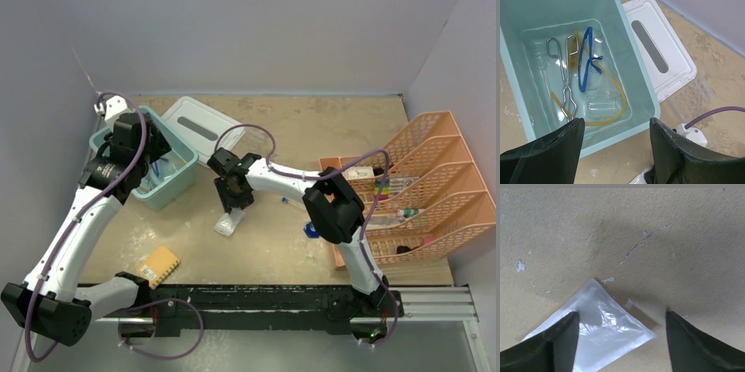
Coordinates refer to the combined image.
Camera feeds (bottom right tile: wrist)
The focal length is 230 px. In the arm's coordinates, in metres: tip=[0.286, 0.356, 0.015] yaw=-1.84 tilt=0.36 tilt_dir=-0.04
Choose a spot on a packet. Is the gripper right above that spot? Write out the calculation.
Packet: pixel (608, 331)
Spot straight below the gripper: (622, 311)
Gap right in the image ≈ -0.011 m
Gap up in the image ≈ -0.017 m
Image right, in the arm's axes = (cos(yaw), sin(yaw)) = (cos(-1.84), sin(-1.84)) = (-0.266, -0.964)
Image up, in the arm's axes = (-sin(yaw), cos(yaw)) = (0.964, -0.266)
Move = gap right × image right + gap up × image up = -0.011 × (-0.266, -0.964) + (-0.017) × (0.964, -0.266) = (-0.013, 0.015) m
Target = tip + move = (0.286, 0.356) + (-0.013, 0.015) = (0.273, 0.371) m
Length of the move = √((-0.013)² + 0.015²) = 0.01985 m
Lined up (within 0.02 m)? 0.01985 < 0.02, so yes
